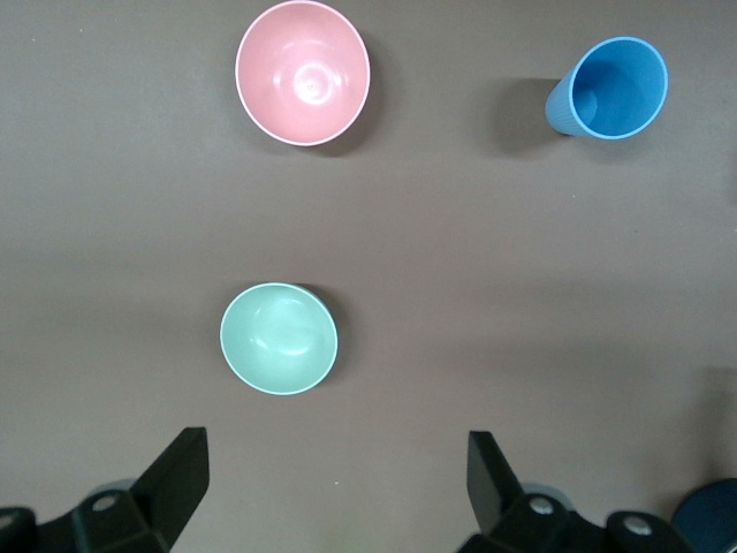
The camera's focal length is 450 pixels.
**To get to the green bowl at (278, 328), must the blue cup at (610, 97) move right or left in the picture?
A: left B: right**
A

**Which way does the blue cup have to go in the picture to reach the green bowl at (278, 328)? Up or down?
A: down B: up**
A

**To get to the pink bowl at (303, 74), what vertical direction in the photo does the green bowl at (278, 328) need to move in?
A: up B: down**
A

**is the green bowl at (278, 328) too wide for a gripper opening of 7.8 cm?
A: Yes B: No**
A

